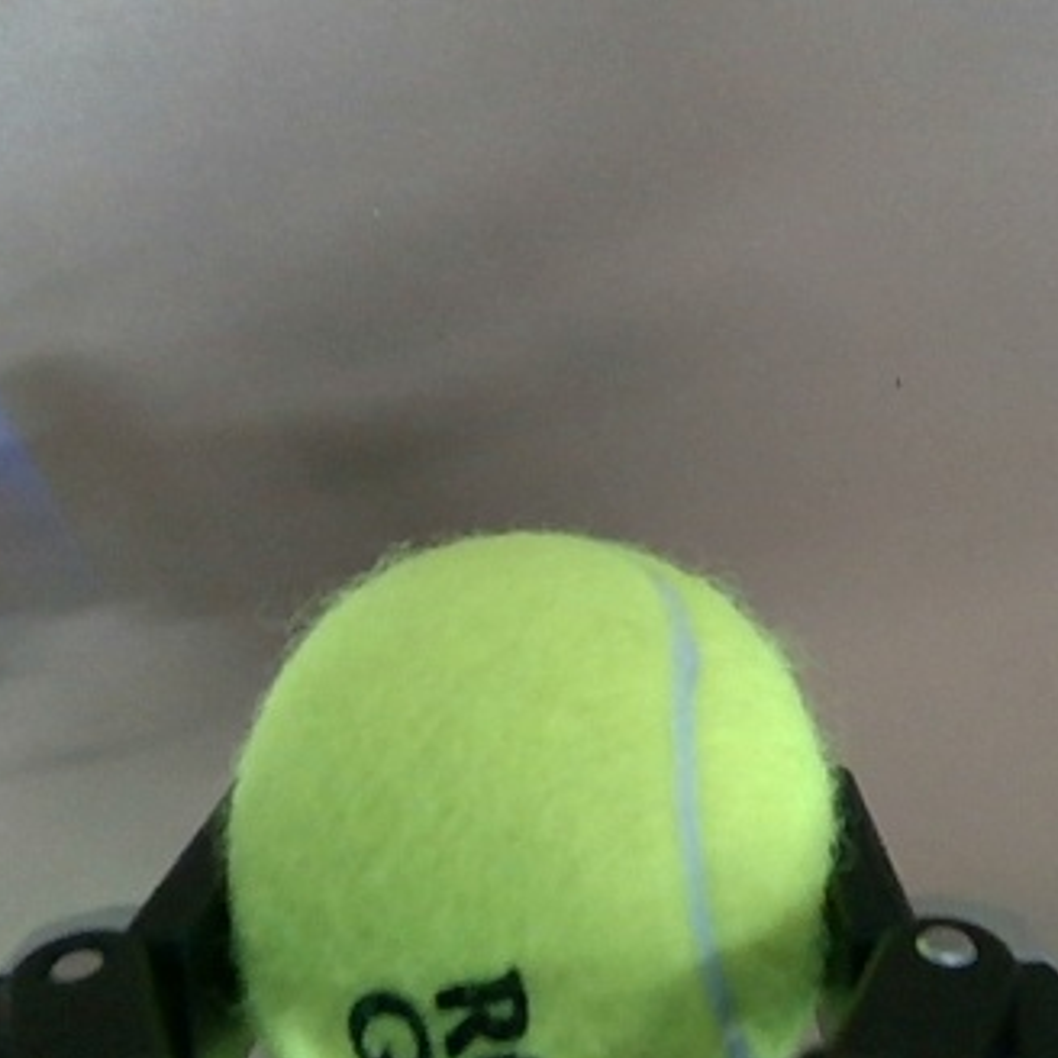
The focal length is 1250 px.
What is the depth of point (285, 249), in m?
0.419
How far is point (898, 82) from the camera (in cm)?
36.4
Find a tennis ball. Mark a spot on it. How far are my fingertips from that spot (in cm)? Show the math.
Where the fingertips would meet: at (545, 817), depth ≈ 16.4 cm
Tennis ball: at (530, 827), depth ≈ 10.6 cm
Forward = object depth − fingertip depth = 10.6 − 16.4 = -5.8 cm
Right of the fingertips ≈ 0.3 cm
Down from the fingertips ≈ -2.0 cm
Total distance = √(forward² + right² + down²) = √((-5.8)² + 0.3² + (-2.0)²) = 6.1 cm
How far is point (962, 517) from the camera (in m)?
0.429
